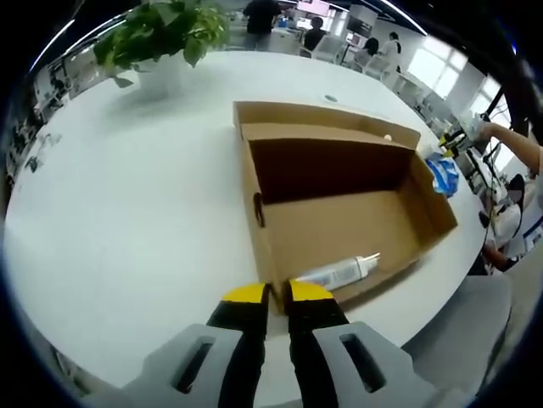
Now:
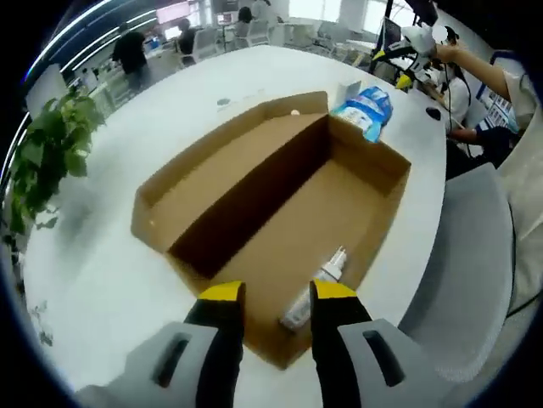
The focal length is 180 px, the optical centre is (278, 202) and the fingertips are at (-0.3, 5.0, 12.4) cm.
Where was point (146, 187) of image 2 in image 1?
[242, 104]
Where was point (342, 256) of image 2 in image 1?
[373, 261]
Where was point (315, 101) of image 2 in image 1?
[408, 137]
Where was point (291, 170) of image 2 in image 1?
[366, 172]
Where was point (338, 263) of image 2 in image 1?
[368, 265]
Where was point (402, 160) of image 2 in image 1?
[452, 217]
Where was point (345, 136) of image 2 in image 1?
[419, 174]
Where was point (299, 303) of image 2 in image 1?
[320, 275]
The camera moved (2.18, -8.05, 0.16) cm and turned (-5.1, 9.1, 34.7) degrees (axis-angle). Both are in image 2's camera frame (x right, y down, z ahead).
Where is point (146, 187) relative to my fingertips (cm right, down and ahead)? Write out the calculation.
Match in image 1: (242, 104)
Lens distortion: too large to triangulate
Depth ≈ 23.2 cm
Right of the camera ≈ -21.2 cm
Down from the camera ≈ -2.5 cm
From the fingertips = (right, down, depth) − fingertips = (-21.2, -2.5, 23.2) − (-0.3, 5.0, 12.4) = (-20.9, -7.5, 10.8) cm
Would closing now pinch that exact spot? no
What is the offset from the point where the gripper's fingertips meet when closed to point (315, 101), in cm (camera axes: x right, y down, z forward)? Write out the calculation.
Match in image 1: (408, 137)
Lens distortion: too large to triangulate
Depth ≈ 26.0 cm
Right of the camera ≈ 6.1 cm
Down from the camera ≈ -16.8 cm
From the fingertips = (right, down, depth) − fingertips = (6.1, -16.8, 26.0) − (-0.3, 5.0, 12.4) = (6.4, -21.8, 13.6) cm
Would closing now pinch that exact spot? no
